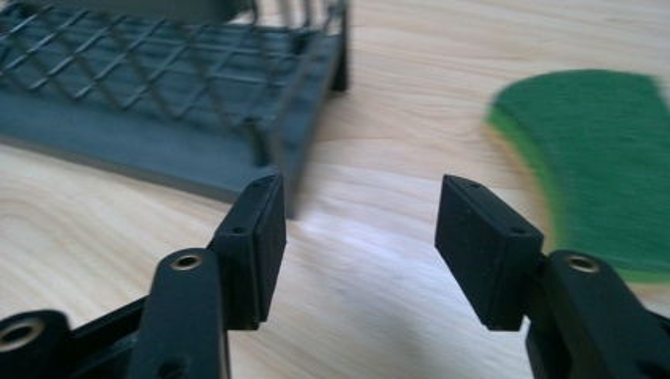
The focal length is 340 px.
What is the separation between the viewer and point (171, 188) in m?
0.177

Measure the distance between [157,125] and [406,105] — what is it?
13.2cm

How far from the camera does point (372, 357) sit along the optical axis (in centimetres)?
13.0

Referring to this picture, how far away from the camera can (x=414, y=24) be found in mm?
245

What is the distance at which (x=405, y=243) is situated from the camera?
6.04 inches

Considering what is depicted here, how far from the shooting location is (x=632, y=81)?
17.8 cm

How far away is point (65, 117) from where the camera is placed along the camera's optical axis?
6.46 inches

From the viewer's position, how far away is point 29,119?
169 mm

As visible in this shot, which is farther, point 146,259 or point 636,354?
point 146,259

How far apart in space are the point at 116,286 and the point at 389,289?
0.121 metres

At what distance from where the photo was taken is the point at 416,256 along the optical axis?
15.0 cm

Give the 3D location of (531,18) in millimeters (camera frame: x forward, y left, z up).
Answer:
(239, -139, 120)

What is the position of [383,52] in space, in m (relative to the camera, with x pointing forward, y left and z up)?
(0.229, -0.033, 0.091)

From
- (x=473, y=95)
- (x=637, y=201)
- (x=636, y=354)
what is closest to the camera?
(x=636, y=354)

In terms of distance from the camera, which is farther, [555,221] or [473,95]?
[473,95]

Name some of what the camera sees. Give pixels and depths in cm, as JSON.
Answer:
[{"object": "green sponge", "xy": [609, 166], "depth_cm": 15.2}]

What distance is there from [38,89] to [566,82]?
10.88 inches

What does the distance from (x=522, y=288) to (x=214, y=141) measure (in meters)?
0.117
